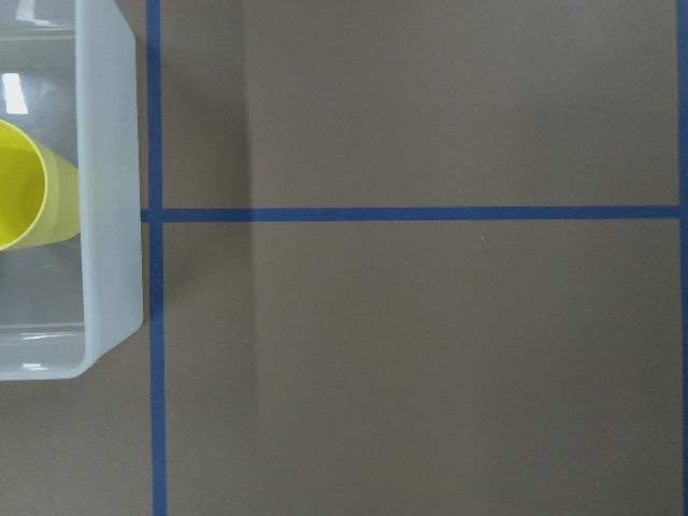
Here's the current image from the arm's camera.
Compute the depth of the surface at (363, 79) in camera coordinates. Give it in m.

0.372

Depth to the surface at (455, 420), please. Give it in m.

0.375

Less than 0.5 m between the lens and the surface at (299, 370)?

Yes

